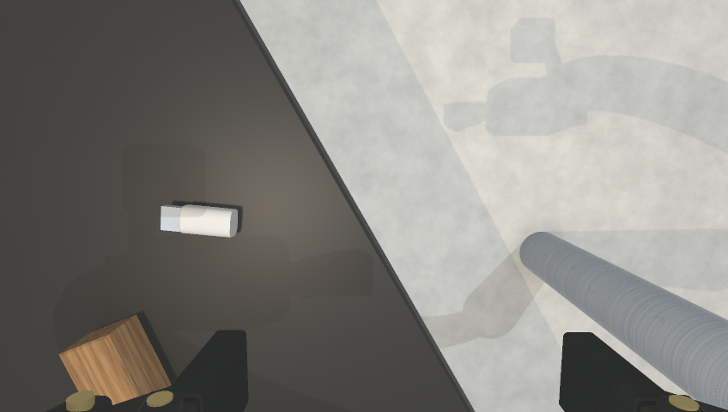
[request] closest to cam between the plug @ column 199, row 220 and point column 443, row 272?
[reply] The plug @ column 199, row 220
[request] Depth reading at the block @ column 116, row 362 (cm)?
[reply] Approximately 26.3 centimeters
[request] Which of point column 39, row 322 or point column 505, row 164 is the shorter distance from the camera?
[reply] Point column 39, row 322
